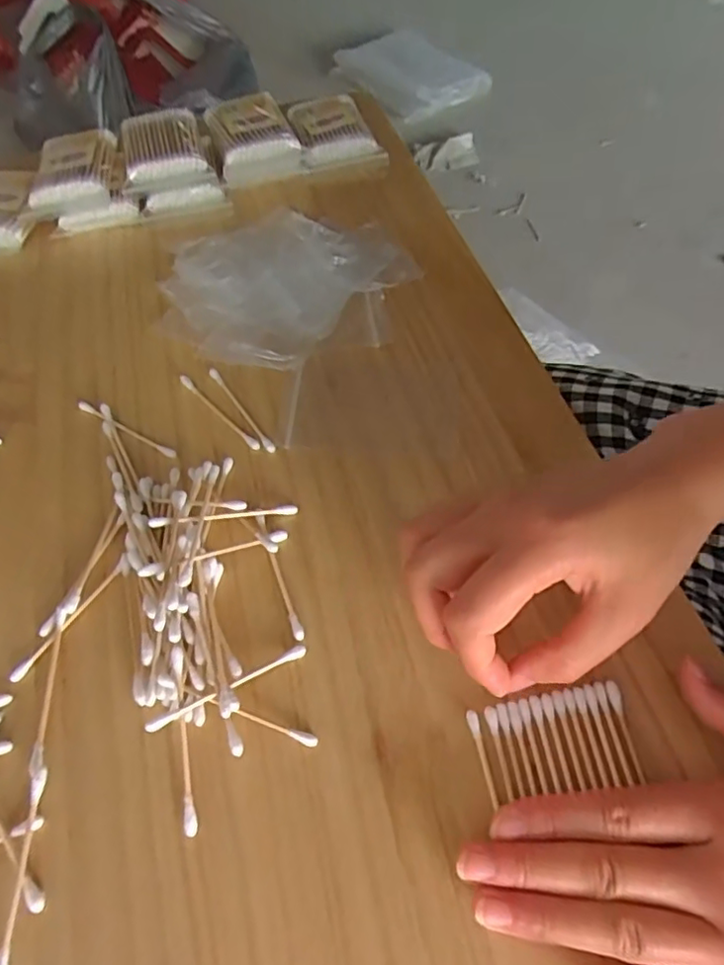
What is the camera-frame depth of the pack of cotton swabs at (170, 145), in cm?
47.1
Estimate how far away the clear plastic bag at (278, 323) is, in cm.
38.6
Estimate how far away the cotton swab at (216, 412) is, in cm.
34.6
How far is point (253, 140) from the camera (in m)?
0.467
